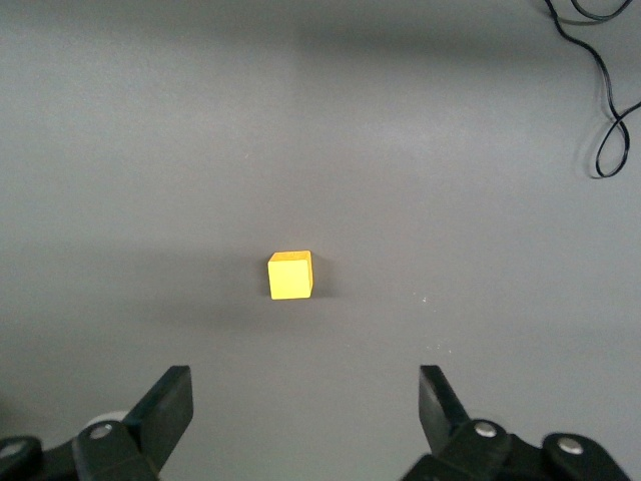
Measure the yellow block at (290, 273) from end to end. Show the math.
True span ≈ 6.2 cm
Edges: (289, 252), (292, 299)
Apparent span = sqrt((292 - 289)^2 + (299 - 252)^2) = 47 px
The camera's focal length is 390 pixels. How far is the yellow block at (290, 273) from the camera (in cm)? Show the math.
Depth = focal length * true span / apparent span = 390 * 6.2 / 47 = 51.4 cm
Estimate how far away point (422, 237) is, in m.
0.52
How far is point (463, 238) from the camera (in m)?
0.52
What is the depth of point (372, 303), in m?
0.54
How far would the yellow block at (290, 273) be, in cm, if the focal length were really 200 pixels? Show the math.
Depth = focal length * true span / apparent span = 200 * 6.2 / 47 = 26.4 cm
